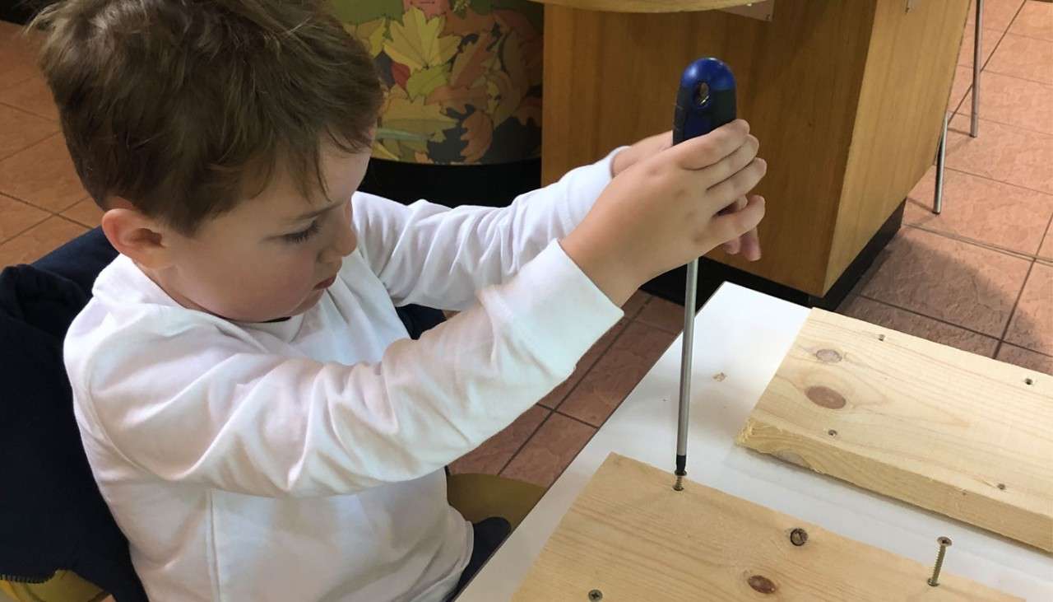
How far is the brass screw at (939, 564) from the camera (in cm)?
62.4
